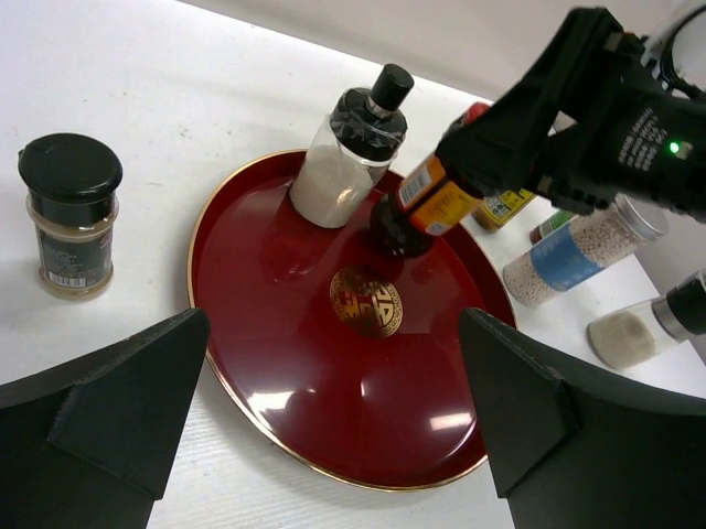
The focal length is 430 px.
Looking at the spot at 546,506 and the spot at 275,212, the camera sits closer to the spot at 546,506.
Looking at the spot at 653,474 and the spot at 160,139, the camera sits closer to the spot at 653,474.
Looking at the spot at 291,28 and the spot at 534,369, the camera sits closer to the spot at 534,369.
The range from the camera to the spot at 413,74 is 68.5 cm.
